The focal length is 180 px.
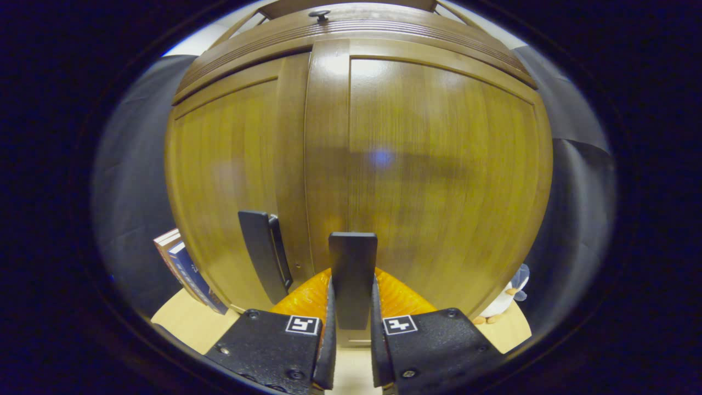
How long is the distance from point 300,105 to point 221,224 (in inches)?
7.16

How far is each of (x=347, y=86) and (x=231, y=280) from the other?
0.34 meters

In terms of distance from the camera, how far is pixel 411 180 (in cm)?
12.8

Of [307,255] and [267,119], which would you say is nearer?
[267,119]

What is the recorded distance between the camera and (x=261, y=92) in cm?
12.0

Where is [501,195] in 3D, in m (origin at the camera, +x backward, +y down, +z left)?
(-0.122, -0.007, -0.143)

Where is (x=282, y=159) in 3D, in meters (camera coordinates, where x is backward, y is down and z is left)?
(-0.131, -0.039, 0.057)

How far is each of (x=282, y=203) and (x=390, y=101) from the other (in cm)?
12.9

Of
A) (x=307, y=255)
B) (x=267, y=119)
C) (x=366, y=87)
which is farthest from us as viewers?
(x=307, y=255)

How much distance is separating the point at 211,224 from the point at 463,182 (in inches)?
11.37

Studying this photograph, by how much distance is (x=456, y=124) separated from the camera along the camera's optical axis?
108 mm

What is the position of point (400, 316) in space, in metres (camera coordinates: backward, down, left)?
(-0.069, 0.066, -0.024)

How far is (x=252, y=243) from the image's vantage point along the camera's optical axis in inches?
5.13

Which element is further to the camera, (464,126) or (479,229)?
(479,229)

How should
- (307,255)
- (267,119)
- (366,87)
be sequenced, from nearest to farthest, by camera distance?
(366,87) < (267,119) < (307,255)

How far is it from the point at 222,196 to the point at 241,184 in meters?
0.04

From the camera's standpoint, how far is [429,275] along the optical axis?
158 millimetres

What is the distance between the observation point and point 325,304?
0.284 ft

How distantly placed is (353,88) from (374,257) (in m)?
0.14

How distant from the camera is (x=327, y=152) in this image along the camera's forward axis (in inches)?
4.98

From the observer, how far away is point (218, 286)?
23.3 centimetres

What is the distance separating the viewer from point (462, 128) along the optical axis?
0.11m
